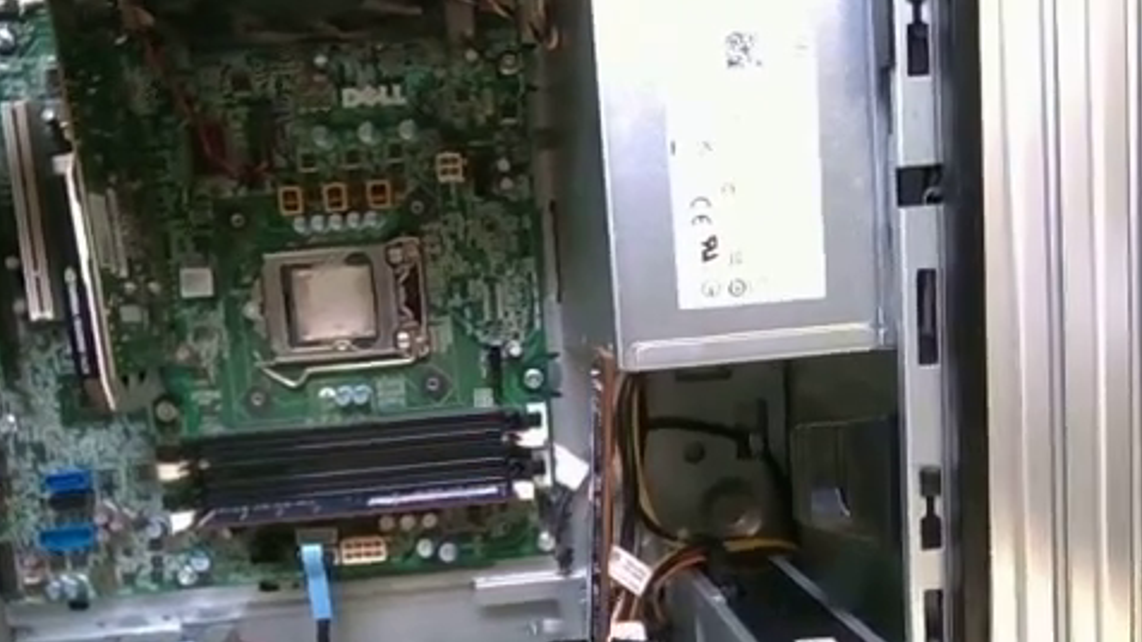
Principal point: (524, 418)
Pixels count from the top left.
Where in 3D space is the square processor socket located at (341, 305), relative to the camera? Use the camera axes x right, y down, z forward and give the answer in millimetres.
(-77, -47, 396)
